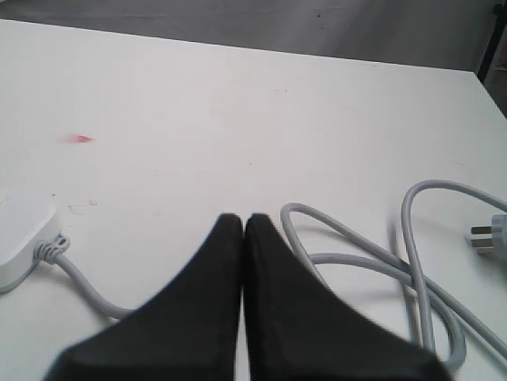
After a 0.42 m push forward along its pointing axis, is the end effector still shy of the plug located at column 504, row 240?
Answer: No
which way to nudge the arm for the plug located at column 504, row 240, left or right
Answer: right
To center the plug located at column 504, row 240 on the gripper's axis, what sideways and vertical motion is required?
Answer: Right: 0.206 m and down: 0.118 m
